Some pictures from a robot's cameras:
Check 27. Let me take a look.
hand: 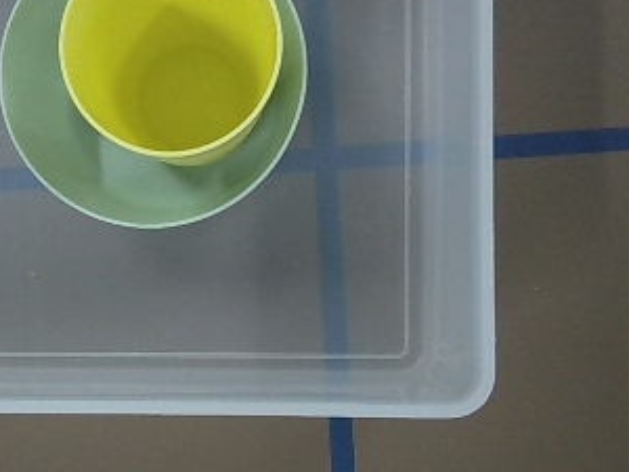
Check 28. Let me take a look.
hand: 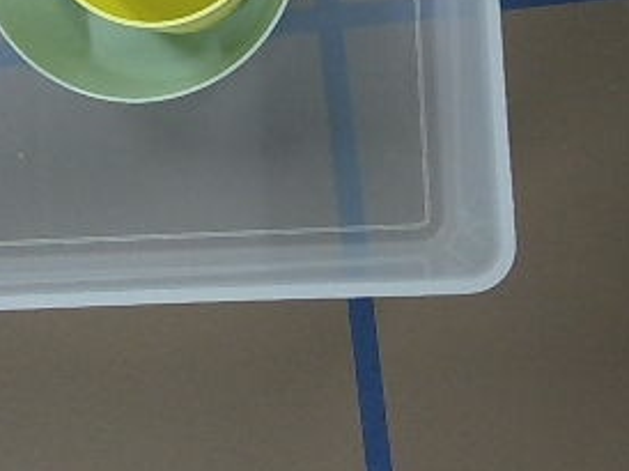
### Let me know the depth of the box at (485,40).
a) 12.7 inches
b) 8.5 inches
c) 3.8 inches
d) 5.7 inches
a) 12.7 inches

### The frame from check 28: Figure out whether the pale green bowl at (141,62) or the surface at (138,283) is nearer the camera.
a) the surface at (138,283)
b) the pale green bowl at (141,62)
a) the surface at (138,283)

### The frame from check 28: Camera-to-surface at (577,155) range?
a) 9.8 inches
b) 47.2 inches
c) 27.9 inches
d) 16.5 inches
d) 16.5 inches

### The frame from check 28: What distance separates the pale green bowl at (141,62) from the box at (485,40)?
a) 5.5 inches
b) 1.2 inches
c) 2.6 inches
a) 5.5 inches

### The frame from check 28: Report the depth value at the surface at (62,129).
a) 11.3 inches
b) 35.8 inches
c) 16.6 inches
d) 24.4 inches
c) 16.6 inches

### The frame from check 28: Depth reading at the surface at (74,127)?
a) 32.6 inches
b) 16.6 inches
b) 16.6 inches

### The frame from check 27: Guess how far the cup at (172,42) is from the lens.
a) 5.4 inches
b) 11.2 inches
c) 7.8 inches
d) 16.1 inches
d) 16.1 inches

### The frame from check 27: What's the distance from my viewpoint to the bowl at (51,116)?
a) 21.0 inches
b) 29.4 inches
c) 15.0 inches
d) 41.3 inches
c) 15.0 inches

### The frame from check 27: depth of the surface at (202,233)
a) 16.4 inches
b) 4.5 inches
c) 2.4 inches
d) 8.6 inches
a) 16.4 inches

